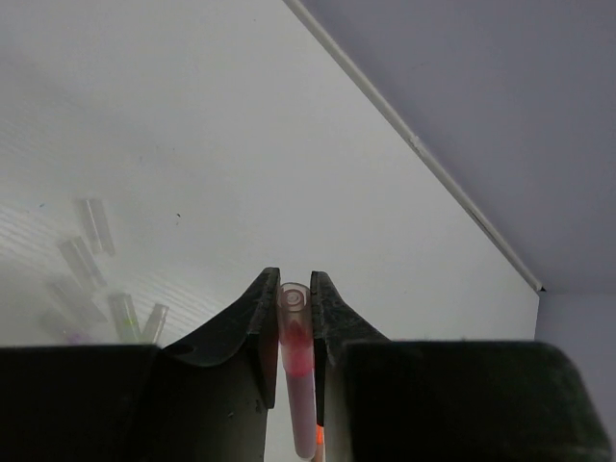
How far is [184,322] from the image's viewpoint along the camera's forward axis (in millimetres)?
311

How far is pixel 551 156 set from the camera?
50.0cm

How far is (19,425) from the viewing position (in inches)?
1.18

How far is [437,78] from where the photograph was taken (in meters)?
0.459

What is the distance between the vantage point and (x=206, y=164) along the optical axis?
0.334m

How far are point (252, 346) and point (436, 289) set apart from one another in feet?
1.710

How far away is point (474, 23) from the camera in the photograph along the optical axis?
38.1cm

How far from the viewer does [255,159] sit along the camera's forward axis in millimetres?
368

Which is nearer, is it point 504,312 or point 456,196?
point 456,196

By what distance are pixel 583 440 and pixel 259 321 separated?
0.235 feet

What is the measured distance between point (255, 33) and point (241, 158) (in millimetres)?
134

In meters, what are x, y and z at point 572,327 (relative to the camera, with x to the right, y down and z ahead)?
(0.550, 0.192, 0.784)

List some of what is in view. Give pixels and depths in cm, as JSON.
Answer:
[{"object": "pink pen", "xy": [297, 361], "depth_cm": 14.3}]

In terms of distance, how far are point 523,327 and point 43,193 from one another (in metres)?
0.816

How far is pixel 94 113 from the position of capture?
0.278m

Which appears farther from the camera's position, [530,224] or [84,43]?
[530,224]

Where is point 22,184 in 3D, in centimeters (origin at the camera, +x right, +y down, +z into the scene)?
(-19.1, -3.5, 24.7)

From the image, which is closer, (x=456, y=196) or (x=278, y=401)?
(x=278, y=401)
